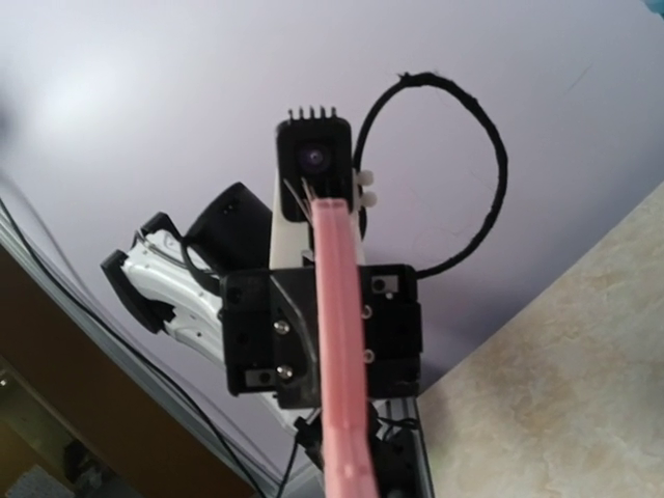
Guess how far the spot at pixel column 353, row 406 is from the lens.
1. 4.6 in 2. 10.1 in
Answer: 1
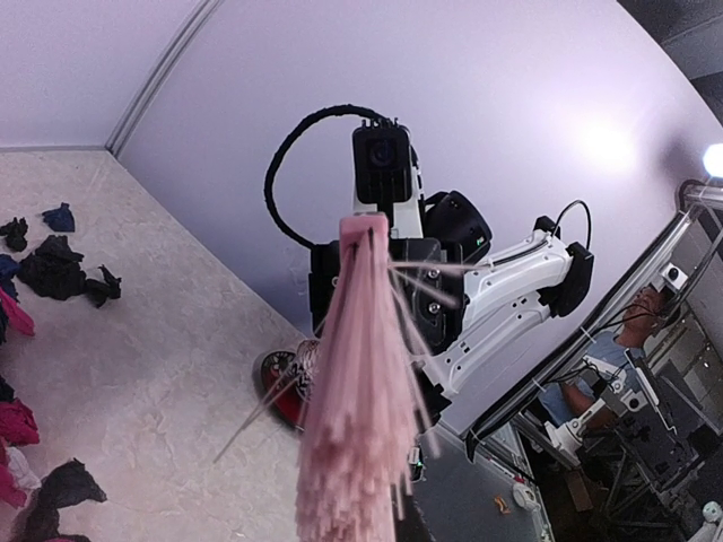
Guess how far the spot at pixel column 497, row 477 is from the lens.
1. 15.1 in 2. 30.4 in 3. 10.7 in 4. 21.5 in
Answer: 2
